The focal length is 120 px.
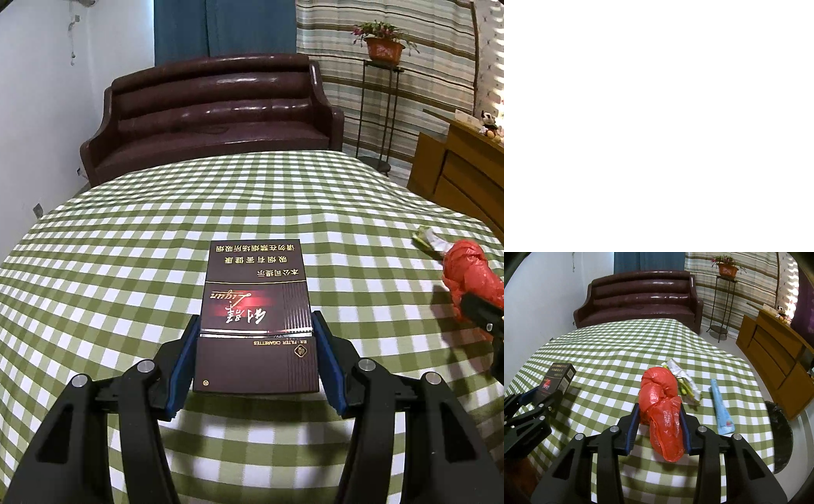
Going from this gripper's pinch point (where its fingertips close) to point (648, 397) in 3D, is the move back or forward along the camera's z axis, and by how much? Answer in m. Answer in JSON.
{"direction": "back", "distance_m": 0.023}

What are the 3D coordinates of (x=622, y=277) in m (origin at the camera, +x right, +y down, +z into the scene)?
(-0.610, -1.634, 1.382)

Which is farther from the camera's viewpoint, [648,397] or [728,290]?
[728,290]

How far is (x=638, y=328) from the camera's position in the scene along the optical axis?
0.393m

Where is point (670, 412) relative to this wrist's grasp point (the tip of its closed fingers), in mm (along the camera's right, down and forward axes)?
(8, -8, -33)

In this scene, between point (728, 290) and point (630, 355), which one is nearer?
point (630, 355)

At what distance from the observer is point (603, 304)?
157.3cm

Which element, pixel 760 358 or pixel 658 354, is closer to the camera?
pixel 658 354

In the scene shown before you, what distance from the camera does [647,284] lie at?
1.476 meters

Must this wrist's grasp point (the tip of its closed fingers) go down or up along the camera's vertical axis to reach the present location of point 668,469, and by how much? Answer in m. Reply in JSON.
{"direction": "down", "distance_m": 0.067}

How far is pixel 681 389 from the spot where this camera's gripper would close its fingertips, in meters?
0.065

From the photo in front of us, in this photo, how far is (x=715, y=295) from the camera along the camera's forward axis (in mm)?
1347

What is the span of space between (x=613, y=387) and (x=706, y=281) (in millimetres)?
2110

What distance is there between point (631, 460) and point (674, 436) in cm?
7.2

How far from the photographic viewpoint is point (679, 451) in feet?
0.269

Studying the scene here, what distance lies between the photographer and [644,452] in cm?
11.9

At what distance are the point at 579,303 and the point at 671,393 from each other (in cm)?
264.4

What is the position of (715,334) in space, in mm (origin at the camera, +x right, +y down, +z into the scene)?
(831, -640, 1544)

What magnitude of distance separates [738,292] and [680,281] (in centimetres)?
94.3

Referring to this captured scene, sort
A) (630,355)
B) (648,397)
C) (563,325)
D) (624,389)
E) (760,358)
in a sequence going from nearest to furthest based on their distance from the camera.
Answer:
(648,397)
(624,389)
(630,355)
(760,358)
(563,325)

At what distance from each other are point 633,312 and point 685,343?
4.362 feet

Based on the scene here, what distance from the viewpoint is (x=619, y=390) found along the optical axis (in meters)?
0.187

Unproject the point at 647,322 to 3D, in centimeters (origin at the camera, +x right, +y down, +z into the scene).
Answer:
(-4.6, -21.9, 44.2)

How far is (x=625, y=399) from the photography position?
175 mm

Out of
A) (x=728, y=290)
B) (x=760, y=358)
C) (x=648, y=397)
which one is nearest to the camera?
(x=648, y=397)

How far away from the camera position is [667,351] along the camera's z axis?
26.0 cm

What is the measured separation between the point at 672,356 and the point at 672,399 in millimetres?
150
